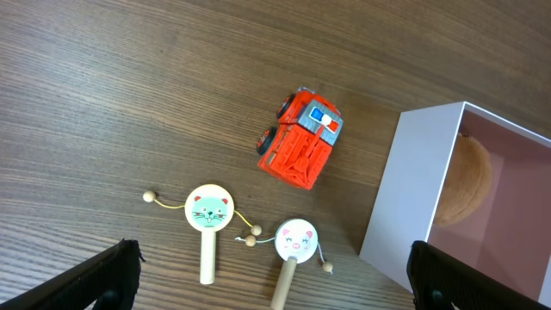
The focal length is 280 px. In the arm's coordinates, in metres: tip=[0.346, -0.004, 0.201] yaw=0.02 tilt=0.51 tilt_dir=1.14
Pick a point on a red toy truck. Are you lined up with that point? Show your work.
Red toy truck: at (294, 146)
Where the gripper would land: (227, 186)
Error right in the image ≈ 0.053 m
Error up in the image ≈ 0.041 m
Image right, in the arm's axes = (cos(yaw), sin(yaw)) = (cos(0.02), sin(0.02)) = (1.000, 0.020)
Image up, in the arm's axes = (-sin(yaw), cos(yaw)) = (-0.020, 1.000)
Move = error right × image right + error up × image up = 0.053 × (1.000, 0.020) + 0.041 × (-0.020, 1.000) = (0.052, 0.042) m
New position = tip + move = (0.346, -0.004) + (0.052, 0.042) = (0.398, 0.038) m
Length of the move = √(0.052² + 0.042²) = 0.067 m
Lined up (within 0.02 m)? 0.067 ≥ 0.02, so no
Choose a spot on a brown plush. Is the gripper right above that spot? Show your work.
Brown plush: at (467, 182)
Where the gripper would land: (227, 186)
Error right in the image ≈ 0.245 m
Error up in the image ≈ 0.007 m
Image right, in the arm's axes = (cos(yaw), sin(yaw)) = (cos(0.02), sin(0.02)) = (1.000, 0.020)
Image up, in the arm's axes = (-sin(yaw), cos(yaw)) = (-0.020, 1.000)
Move = error right × image right + error up × image up = 0.245 × (1.000, 0.020) + 0.007 × (-0.020, 1.000) = (0.245, 0.012) m
New position = tip + move = (0.346, -0.004) + (0.245, 0.012) = (0.591, 0.008) m
Length of the move = √(0.245² + 0.012²) = 0.245 m
Lined up (within 0.02 m)? 0.245 ≥ 0.02, so no
